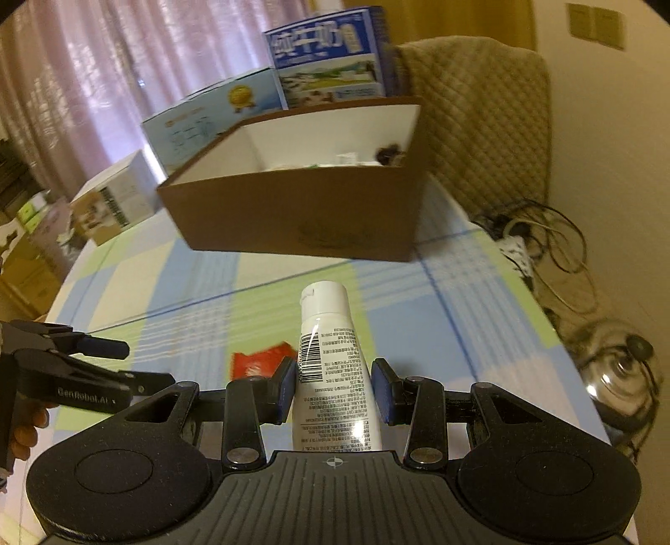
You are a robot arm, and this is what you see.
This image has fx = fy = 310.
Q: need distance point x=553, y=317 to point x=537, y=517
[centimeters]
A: 49.2 centimetres or so.
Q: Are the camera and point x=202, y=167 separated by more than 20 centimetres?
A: yes
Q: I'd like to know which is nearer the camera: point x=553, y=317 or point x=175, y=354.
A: Point x=175, y=354 is closer to the camera.
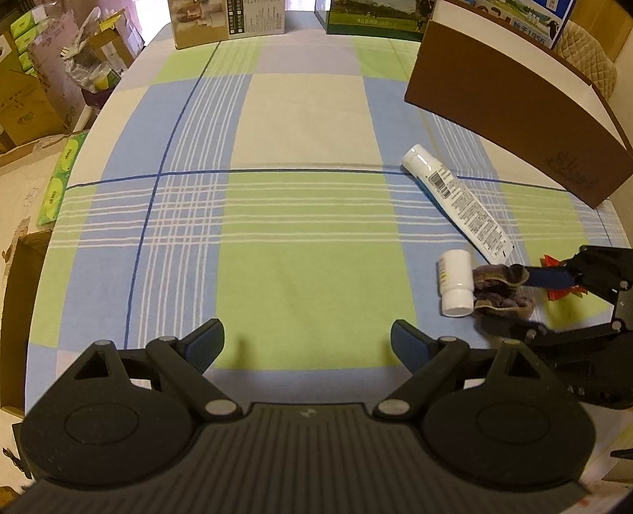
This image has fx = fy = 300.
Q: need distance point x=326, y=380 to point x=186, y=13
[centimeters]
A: 50.1 centimetres or so.
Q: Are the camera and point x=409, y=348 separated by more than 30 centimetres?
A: no
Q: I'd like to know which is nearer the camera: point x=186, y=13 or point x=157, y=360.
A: Point x=157, y=360 is closer to the camera.
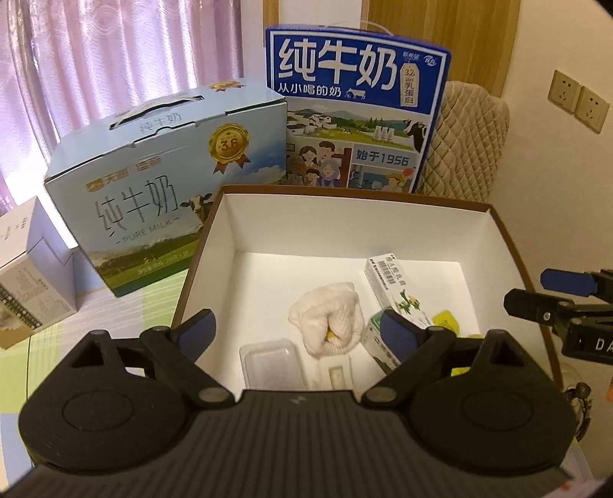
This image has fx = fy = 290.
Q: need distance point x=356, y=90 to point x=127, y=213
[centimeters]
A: 30.2 centimetres or so.
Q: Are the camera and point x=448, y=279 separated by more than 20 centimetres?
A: yes
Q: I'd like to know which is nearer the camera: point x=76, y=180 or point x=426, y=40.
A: Point x=76, y=180 is closer to the camera.
